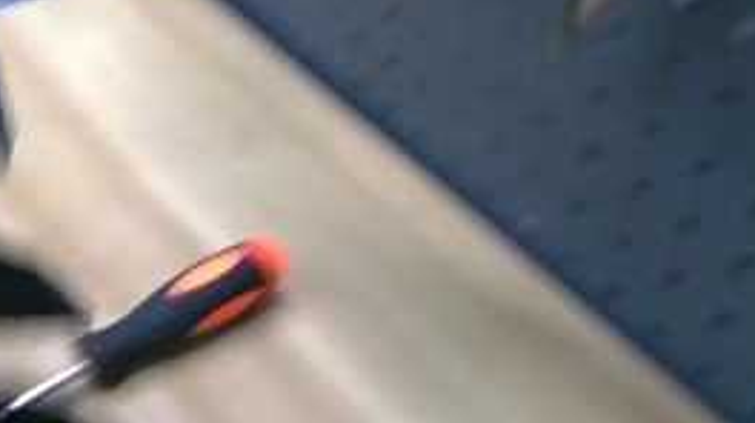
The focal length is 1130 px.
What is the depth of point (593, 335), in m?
0.41
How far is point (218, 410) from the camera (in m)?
0.40
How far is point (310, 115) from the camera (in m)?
0.52
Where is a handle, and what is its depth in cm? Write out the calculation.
Pixel: (215, 295)
Opposite edges: (86, 359), (288, 258)
Size in the image = √((288 - 86)² + (359 - 258)²) = 226 px
Actual size ≈ 8.9 cm
Depth = focal length · actual size / size in the image = 1130 · 8.9 / 226 = 44.5 cm
